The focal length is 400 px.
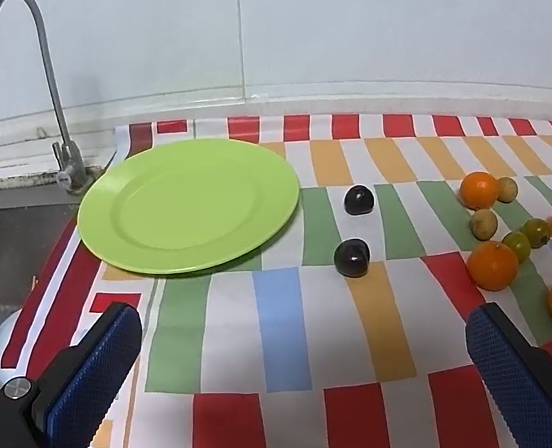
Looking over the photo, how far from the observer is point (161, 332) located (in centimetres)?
26.9

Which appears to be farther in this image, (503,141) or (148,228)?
(503,141)

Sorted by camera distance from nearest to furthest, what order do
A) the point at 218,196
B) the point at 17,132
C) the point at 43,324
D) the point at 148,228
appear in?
the point at 43,324 < the point at 148,228 < the point at 218,196 < the point at 17,132

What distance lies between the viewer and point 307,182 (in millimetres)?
415

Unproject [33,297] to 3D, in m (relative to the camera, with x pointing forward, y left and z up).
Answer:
(0.293, 0.212, -0.068)

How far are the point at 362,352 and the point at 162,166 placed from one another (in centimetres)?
30.4

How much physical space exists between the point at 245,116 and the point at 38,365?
386 mm

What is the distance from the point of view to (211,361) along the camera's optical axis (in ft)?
0.819

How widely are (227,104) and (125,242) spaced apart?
0.247 metres

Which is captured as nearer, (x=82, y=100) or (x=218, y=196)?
(x=218, y=196)

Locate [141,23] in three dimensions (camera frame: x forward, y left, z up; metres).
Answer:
(0.431, 0.175, 0.249)

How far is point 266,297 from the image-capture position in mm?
293

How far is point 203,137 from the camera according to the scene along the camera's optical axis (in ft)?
1.648

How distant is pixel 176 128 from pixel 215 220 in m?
0.198

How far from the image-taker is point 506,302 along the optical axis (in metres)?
0.267

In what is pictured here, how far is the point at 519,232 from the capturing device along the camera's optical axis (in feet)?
0.972

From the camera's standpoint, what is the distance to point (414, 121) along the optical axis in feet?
1.661
